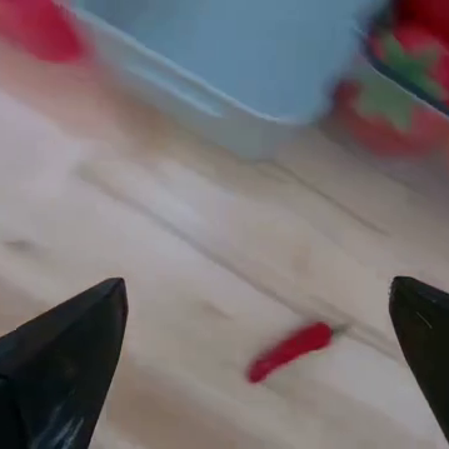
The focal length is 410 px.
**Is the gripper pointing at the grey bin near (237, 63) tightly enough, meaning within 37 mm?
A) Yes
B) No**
B

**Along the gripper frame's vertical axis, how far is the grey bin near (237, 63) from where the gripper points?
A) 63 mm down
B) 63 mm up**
B

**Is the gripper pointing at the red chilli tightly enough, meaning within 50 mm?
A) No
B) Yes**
A

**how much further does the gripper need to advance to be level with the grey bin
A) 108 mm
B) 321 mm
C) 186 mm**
C

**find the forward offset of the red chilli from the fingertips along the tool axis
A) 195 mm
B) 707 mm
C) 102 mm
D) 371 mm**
C

